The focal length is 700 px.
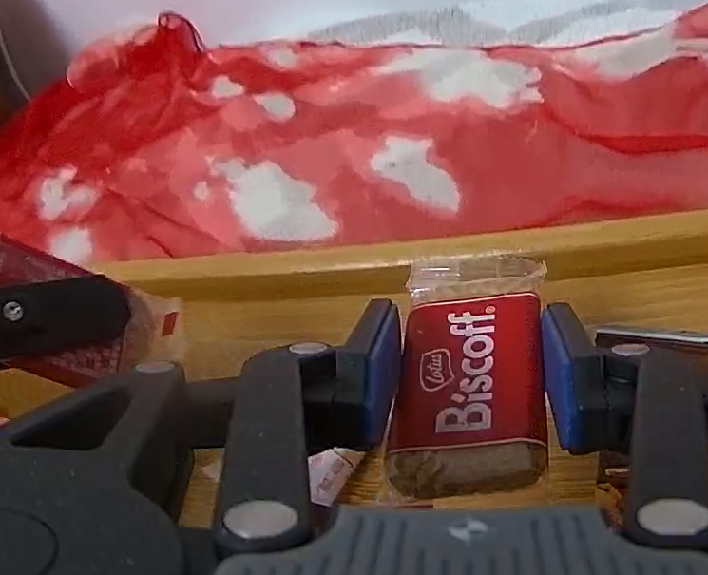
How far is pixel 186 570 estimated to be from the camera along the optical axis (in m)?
0.058

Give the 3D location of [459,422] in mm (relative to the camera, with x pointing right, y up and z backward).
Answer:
(18, -25, -126)

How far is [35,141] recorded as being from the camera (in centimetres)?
54.8

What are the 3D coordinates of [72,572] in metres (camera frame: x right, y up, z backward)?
(-0.025, -0.025, -0.054)

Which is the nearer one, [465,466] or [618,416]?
[618,416]

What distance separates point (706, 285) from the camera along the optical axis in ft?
0.715

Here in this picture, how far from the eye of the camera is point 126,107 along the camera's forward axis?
52.7 centimetres

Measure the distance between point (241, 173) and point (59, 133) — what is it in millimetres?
262

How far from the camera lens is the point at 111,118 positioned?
1.720 ft

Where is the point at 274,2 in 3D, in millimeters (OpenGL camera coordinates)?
(-69, 224, -533)

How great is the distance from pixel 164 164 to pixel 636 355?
362 millimetres

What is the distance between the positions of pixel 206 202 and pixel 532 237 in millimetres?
191

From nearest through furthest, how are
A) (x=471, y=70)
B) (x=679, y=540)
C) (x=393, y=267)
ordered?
(x=679, y=540) < (x=393, y=267) < (x=471, y=70)

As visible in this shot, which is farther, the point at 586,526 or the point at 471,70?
the point at 471,70

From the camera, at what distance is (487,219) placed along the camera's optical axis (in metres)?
0.293

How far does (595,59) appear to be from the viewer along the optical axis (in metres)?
0.352

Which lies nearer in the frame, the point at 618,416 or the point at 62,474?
the point at 62,474

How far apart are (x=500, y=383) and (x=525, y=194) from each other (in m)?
0.182

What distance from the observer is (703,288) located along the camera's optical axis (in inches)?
8.57

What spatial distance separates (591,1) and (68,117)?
0.436 m

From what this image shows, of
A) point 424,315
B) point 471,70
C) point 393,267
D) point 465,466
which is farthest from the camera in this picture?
point 471,70

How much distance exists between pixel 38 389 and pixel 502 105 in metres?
0.263

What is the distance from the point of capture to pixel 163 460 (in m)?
0.082
